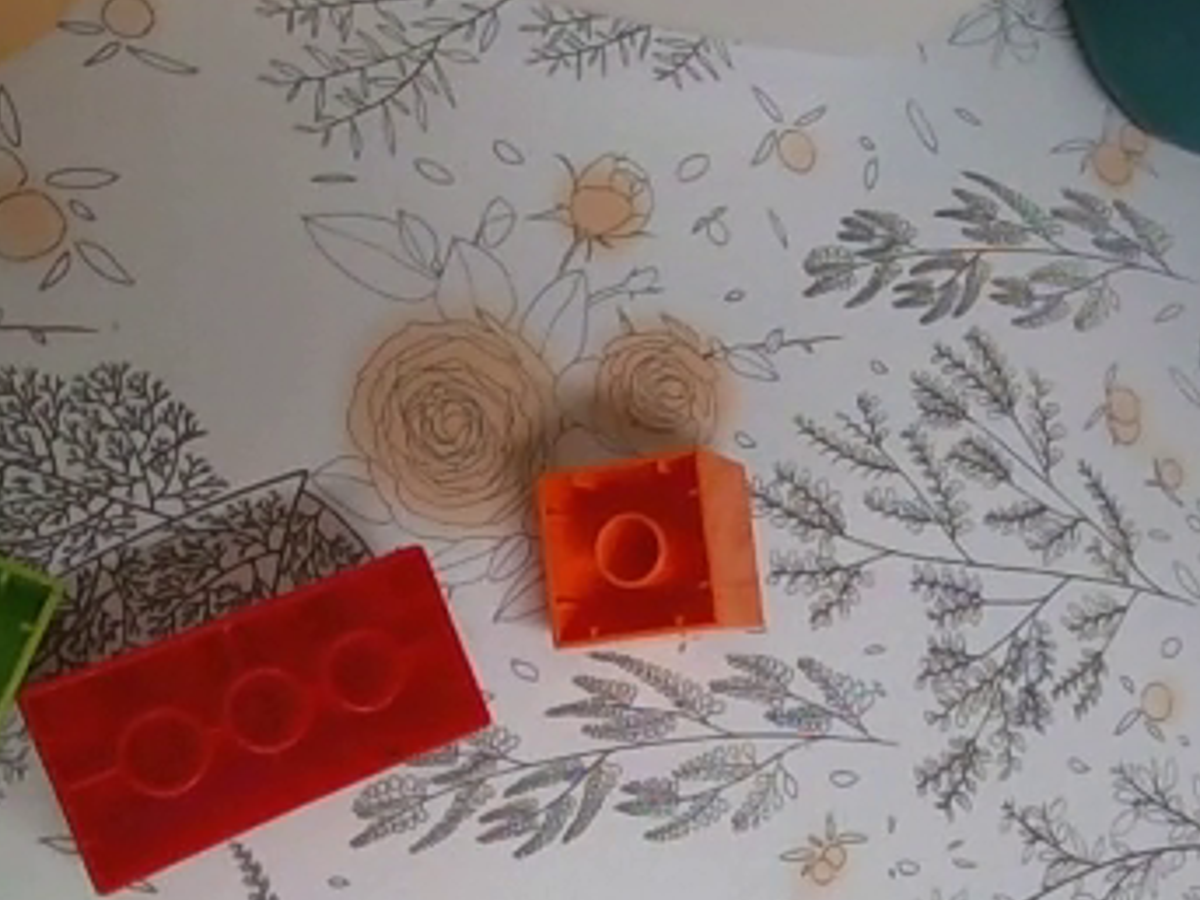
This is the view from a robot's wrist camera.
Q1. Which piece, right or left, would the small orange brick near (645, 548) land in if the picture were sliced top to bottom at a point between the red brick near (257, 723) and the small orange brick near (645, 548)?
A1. right

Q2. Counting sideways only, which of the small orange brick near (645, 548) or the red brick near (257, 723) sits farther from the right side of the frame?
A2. the red brick

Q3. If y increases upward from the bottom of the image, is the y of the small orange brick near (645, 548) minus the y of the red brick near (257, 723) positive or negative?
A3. positive

